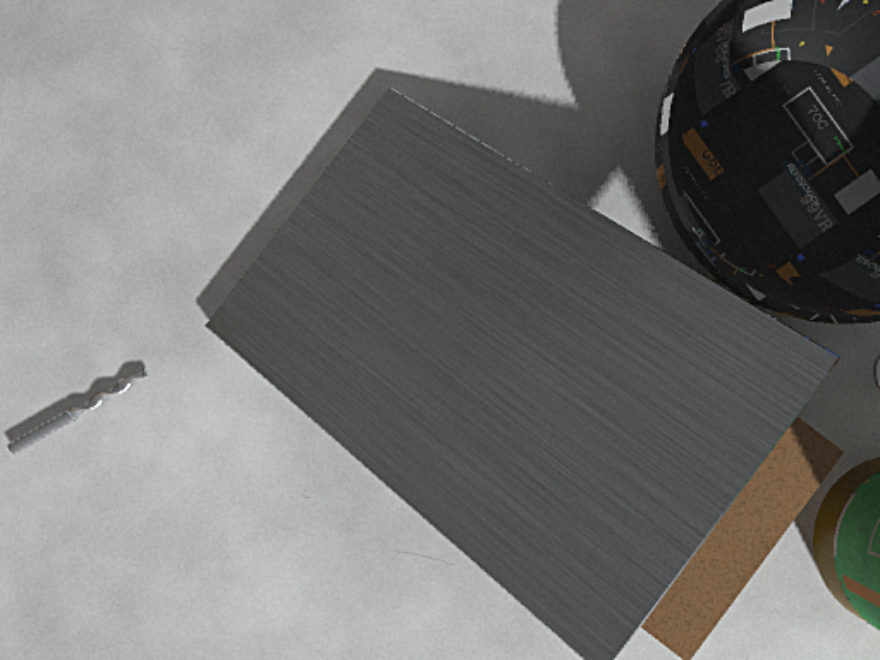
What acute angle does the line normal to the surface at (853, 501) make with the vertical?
approximately 90 deg
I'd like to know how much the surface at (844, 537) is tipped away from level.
approximately 90 deg
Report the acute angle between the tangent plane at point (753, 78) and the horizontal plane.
approximately 1 deg
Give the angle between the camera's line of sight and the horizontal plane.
approximately 88 deg
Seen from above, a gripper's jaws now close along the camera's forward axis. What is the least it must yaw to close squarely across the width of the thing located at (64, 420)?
approximately 30 deg
